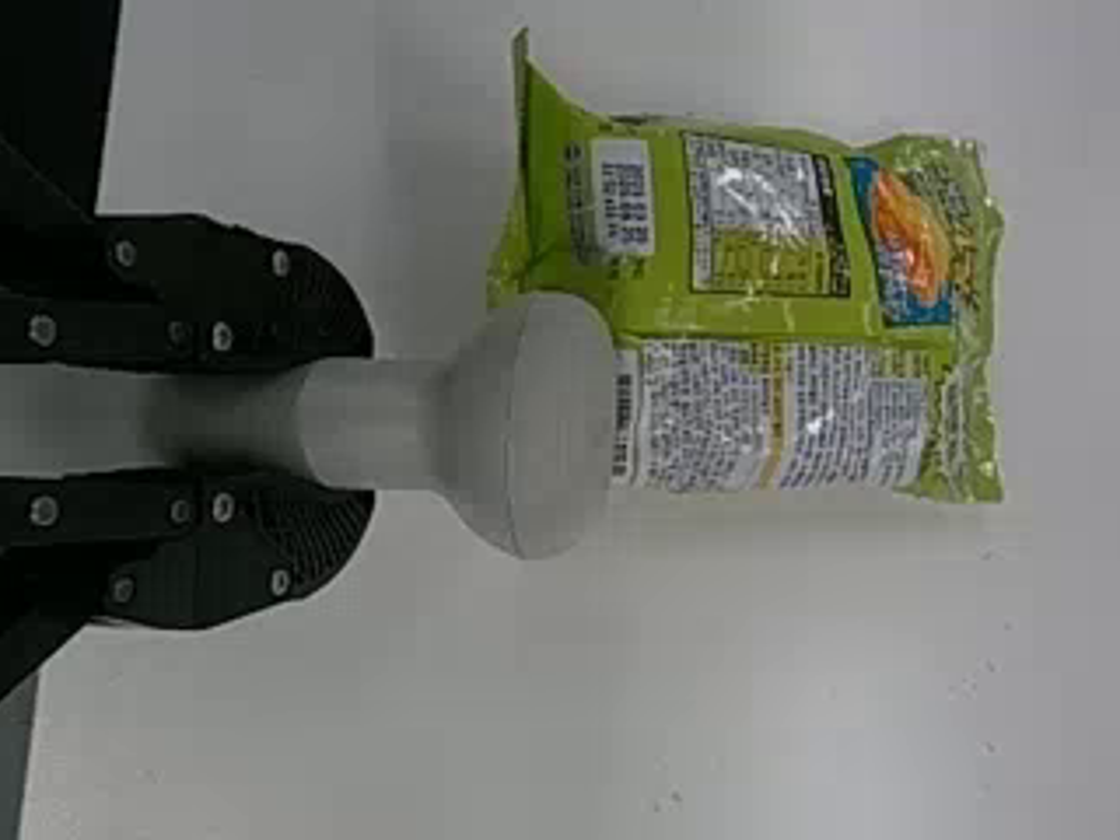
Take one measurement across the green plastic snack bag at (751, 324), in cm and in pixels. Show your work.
Physical span ≈ 13.4 cm
Edge pixels: (734, 487), (772, 132)
Span in pixels = √((772 − 734)² + (487 − 132)²) = 357 px
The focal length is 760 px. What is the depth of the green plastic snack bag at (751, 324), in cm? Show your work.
Distance from the camera = focal length × physical span ÷ span in pixels = 760 × 13.4 ÷ 357 = 28.5 cm
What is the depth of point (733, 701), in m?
0.31
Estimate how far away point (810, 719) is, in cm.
32.4
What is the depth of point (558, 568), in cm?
29.2
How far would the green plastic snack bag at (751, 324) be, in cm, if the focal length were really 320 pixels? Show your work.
Distance from the camera = focal length × physical span ÷ span in pixels = 320 × 13.4 ÷ 357 = 12.0 cm
